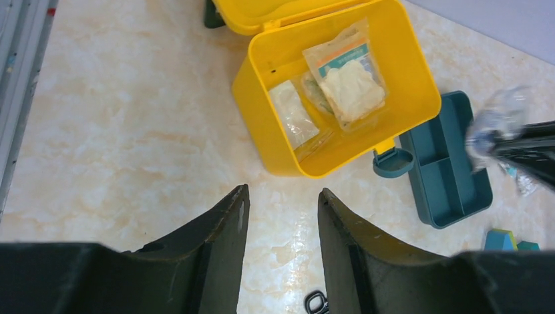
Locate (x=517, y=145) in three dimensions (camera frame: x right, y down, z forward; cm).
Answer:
(19.5, -1.0, 22.9)

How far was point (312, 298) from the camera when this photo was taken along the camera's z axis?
407 mm

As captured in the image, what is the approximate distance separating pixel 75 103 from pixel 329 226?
0.354 m

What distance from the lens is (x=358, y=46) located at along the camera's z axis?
0.386 m

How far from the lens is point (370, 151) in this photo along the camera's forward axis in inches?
18.21

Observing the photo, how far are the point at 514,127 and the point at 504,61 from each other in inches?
19.44

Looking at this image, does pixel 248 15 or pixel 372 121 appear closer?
pixel 248 15

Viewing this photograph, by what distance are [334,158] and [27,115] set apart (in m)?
0.350

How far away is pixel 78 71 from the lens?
34.0cm

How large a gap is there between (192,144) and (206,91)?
0.074 meters

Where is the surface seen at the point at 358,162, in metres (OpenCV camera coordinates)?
(0.128, 0.008, 0.455)

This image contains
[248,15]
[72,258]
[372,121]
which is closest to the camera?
[72,258]

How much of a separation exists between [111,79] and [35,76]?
0.077 meters

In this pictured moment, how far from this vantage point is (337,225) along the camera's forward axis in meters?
0.093

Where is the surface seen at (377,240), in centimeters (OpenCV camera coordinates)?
(2.8, 2.3, 8.1)

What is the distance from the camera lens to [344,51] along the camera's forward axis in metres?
0.384

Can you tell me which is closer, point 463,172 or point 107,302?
point 107,302

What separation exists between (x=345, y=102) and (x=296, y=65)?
98 mm

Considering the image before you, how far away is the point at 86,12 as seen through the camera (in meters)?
0.348

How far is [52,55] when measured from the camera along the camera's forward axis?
33.2cm

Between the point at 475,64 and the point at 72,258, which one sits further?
the point at 475,64

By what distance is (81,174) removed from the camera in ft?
1.086

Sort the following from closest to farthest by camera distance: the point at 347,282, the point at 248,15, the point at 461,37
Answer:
the point at 347,282 < the point at 248,15 < the point at 461,37
